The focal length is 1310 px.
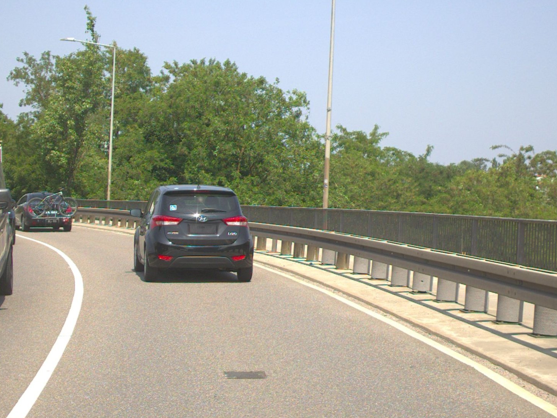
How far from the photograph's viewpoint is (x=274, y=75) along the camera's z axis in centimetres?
6683

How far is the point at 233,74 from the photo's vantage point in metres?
66.5

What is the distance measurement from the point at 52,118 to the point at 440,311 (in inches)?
2263

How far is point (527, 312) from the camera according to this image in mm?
13853

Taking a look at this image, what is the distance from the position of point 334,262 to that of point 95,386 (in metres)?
14.7

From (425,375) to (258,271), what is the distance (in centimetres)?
1007

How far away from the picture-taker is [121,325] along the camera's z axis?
14495 mm

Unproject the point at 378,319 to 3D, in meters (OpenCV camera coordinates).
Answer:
(1.18, 1.29, 15.36)

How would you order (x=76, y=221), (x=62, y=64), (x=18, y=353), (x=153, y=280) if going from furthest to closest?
(x=62, y=64)
(x=76, y=221)
(x=153, y=280)
(x=18, y=353)

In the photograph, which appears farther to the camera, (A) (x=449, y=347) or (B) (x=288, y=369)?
(A) (x=449, y=347)

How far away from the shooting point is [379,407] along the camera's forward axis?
363 inches

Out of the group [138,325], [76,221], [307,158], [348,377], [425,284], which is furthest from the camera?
[307,158]

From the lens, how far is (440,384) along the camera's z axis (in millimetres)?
10355

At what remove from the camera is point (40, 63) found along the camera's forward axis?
76.1 metres

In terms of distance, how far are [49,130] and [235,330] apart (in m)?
60.3

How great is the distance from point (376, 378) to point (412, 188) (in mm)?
62982

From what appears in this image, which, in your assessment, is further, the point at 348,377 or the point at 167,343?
the point at 167,343

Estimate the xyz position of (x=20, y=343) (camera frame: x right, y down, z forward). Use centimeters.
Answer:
(-252, 131, 1283)

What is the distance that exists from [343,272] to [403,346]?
31.5ft

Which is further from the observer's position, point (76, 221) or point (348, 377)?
point (76, 221)

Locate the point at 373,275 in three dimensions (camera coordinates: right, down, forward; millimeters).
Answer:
(1568, 1088, 21583)

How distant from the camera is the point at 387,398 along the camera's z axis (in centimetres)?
961

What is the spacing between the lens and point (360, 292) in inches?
734
